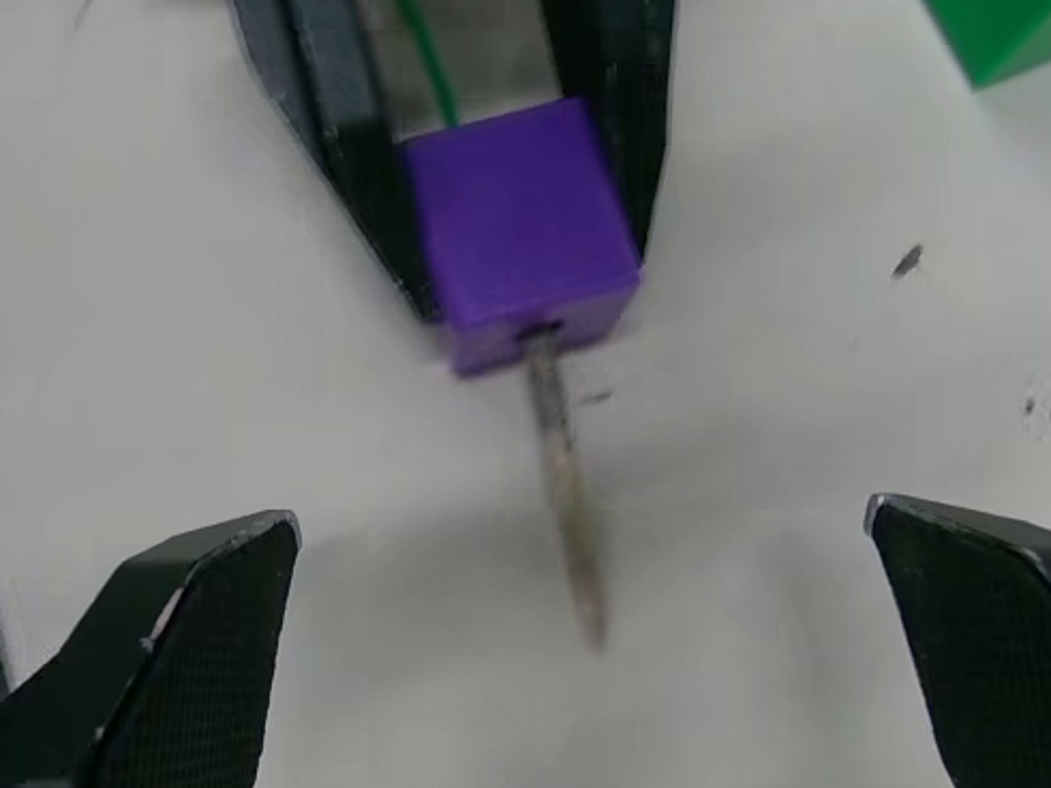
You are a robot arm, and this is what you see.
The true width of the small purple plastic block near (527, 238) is 3 cm.
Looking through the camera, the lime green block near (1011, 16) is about 14 cm away.
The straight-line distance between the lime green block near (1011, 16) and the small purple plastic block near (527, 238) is 10 cm.
